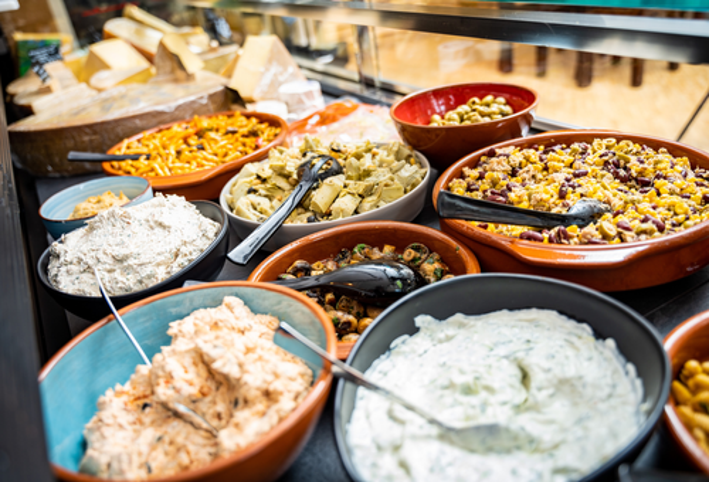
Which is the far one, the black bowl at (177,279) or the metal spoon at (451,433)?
the black bowl
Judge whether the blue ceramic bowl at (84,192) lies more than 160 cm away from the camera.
nope
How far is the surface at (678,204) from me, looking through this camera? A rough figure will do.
around 52 cm
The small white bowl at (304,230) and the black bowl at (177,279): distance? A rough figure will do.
around 15 cm
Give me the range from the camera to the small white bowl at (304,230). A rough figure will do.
around 64 cm
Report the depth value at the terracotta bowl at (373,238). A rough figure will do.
around 62 cm
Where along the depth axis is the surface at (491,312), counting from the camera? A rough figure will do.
around 47 cm
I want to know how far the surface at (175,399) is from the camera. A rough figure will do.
around 41 cm
